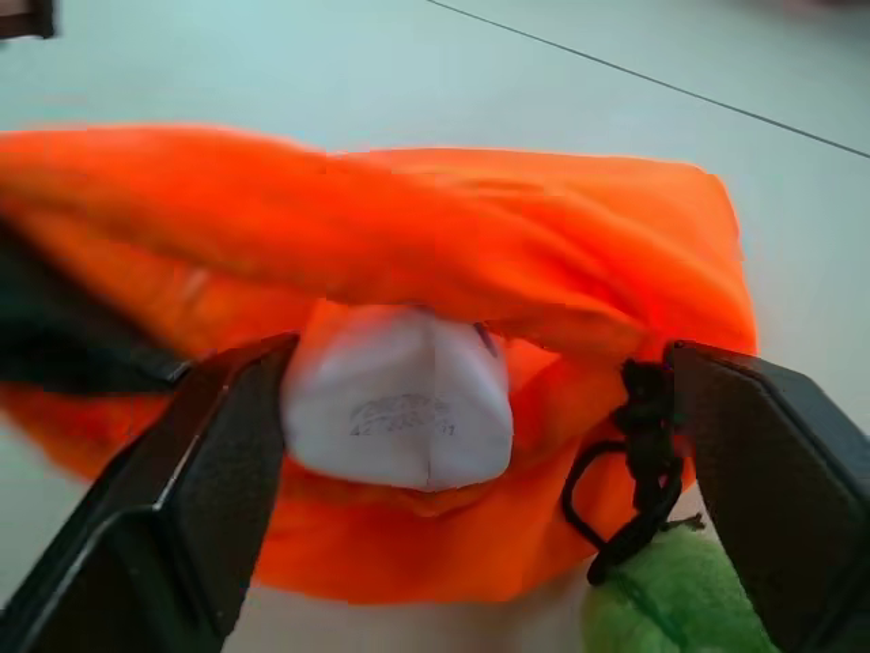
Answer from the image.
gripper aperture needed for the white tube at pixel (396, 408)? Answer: About 39 mm
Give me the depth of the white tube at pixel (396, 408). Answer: About 91 mm
